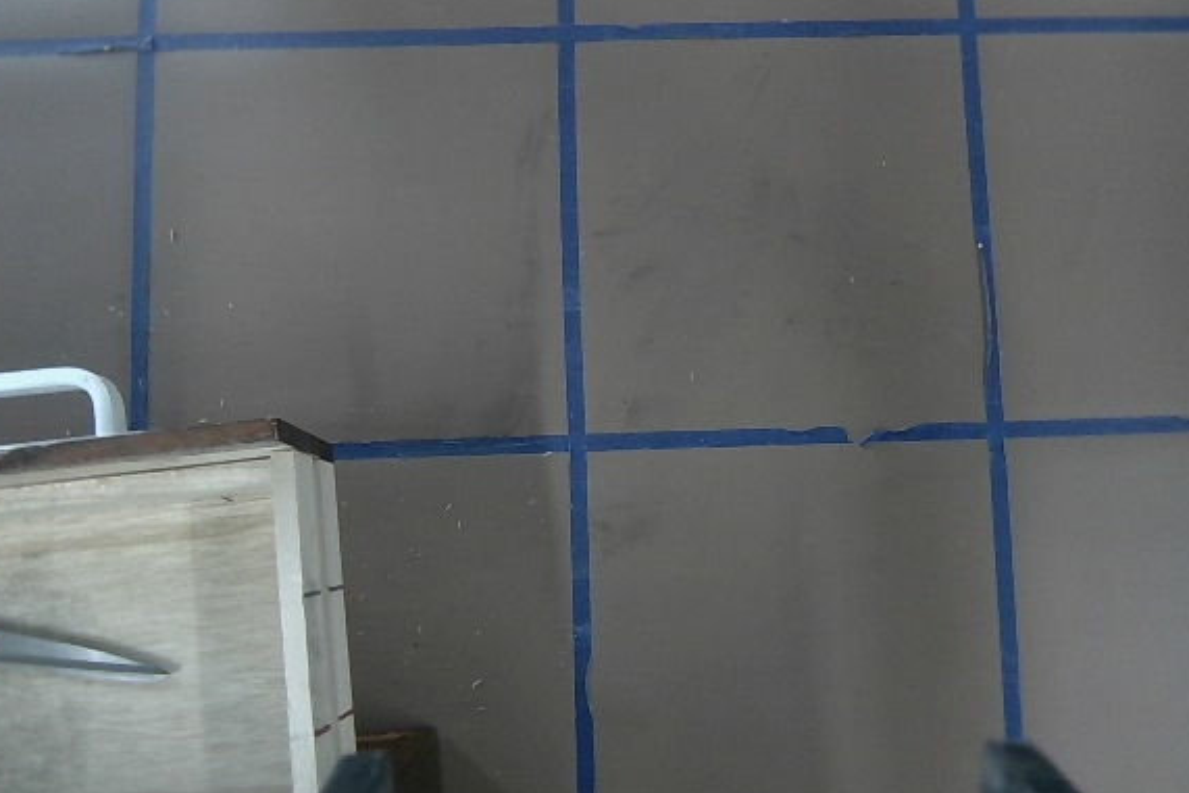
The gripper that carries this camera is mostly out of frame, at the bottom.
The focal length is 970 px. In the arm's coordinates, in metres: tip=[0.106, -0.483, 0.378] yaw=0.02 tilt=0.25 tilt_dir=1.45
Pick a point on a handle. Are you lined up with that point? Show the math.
Handle: at (55, 377)
Spot straight below the gripper: (614, 620)
Offset right in the picture ≈ -0.227 m
Offset up in the picture ≈ 0.110 m
Picture right, in the arm's axes = (cos(yaw), sin(yaw)) = (cos(0.02), sin(0.02)) = (1.000, 0.020)
Picture up, in the arm's axes = (-sin(yaw), cos(yaw)) = (-0.020, 1.000)
Move = offset right × picture right + offset up × picture up = -0.227 × (1.000, 0.020) + 0.110 × (-0.020, 1.000) = (-0.229, 0.105) m
Target = tip + move = (0.106, -0.483) + (-0.229, 0.105) = (-0.123, -0.378) m
Distance to move = √((-0.229)² + 0.105²) = 0.252 m
Lined up (within 0.02 m)? 0.252 ≥ 0.02, so no
